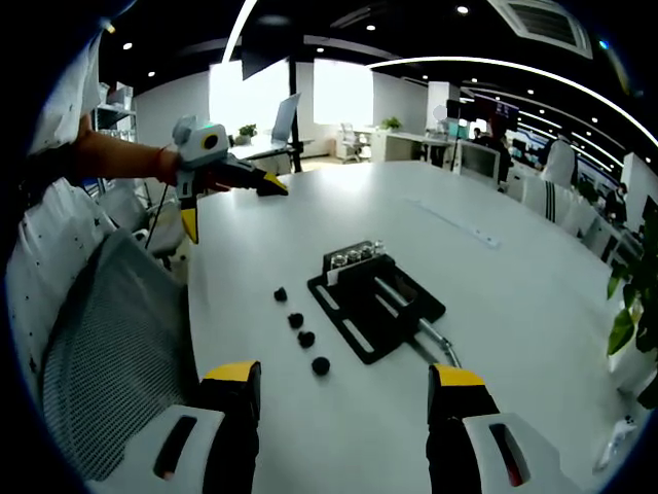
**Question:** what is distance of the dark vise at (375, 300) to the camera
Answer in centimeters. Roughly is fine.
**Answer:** 27

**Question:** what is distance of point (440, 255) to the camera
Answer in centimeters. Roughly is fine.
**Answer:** 37

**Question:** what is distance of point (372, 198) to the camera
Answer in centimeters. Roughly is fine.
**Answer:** 59

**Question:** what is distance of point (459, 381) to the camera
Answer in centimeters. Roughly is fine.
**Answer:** 7

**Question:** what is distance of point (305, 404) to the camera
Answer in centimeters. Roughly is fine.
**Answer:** 18

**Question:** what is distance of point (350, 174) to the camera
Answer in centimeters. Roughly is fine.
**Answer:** 79

